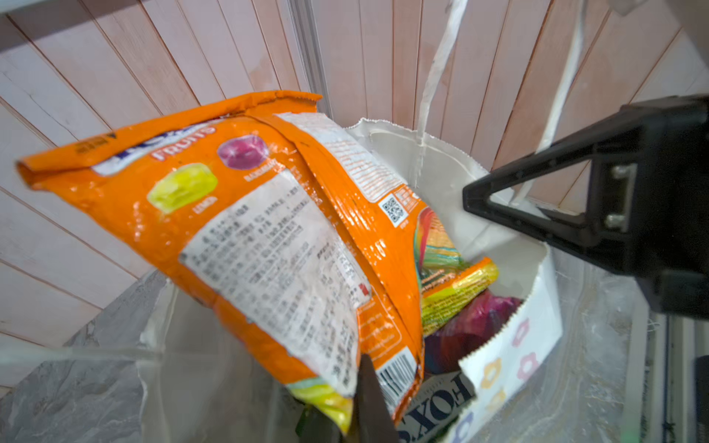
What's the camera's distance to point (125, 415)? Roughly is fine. 13 in
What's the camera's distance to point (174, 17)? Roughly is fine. 15 in
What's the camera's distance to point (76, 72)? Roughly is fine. 13 in
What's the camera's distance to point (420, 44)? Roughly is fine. 18 in
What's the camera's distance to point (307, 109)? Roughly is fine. 6 in
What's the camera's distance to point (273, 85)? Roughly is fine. 22 in
